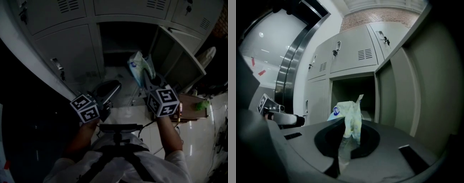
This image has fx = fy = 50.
[request] Who's closer to the camera, the spot at pixel (362, 61) or the spot at pixel (303, 71)?
[reply] The spot at pixel (362, 61).
[request] Can you tell how far the spot at pixel (333, 49) is from the camera? No need to be exact.
[reply] ~337 mm.
[request] At what distance from the camera does the spot at pixel (391, 111) appear? No need to be exact.
[reply] ~121 mm.
[request] What depth would a depth sensor at the camera report for the spot at pixel (319, 55)? No need to be exact.
[reply] ~408 mm.
[request] Any idea how far the spot at pixel (391, 111) is from the spot at pixel (362, 61)? No need to be exact.
[reply] ~236 mm.
